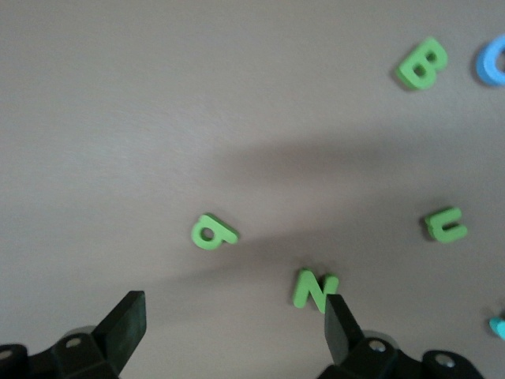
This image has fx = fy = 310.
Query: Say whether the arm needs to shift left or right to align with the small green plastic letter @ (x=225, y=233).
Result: Left.
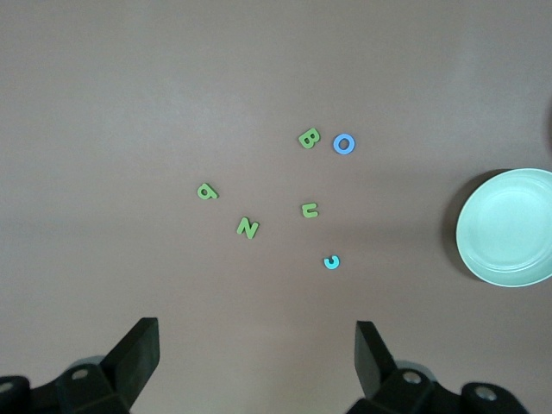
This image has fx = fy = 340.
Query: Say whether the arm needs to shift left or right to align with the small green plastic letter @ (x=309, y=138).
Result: Right.
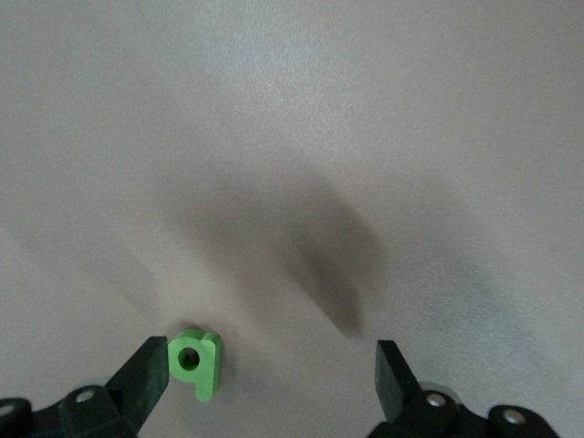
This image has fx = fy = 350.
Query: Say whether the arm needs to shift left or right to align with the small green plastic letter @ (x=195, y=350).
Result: Left.
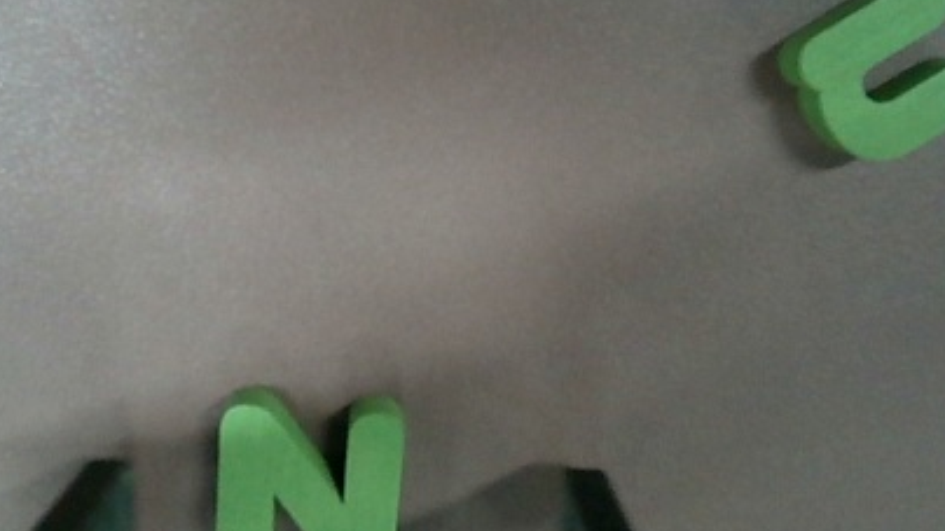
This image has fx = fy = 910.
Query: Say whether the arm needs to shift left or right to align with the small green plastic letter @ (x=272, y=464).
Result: Left.
